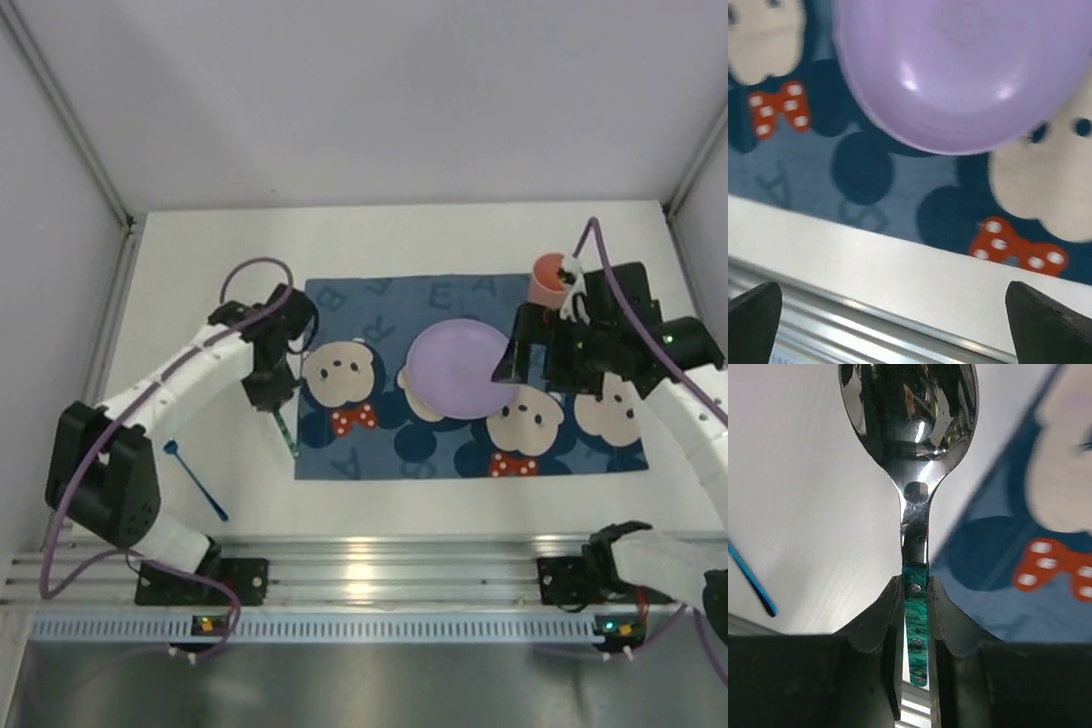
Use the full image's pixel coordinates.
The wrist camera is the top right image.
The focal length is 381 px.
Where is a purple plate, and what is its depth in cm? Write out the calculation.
Position in the image: (970, 58)
Edges: (844, 77), (1080, 77)
Size in pixels = 1080 - 844 = 236 px
Physical size ≈ 18.3 cm
Distance from the camera = focal length · physical size / size in pixels = 381 · 18.3 / 236 = 29.5 cm
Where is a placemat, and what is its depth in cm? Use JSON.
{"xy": [883, 184], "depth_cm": 36.5}
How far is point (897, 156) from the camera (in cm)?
34.9
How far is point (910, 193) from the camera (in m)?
0.355
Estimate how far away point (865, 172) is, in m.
0.370
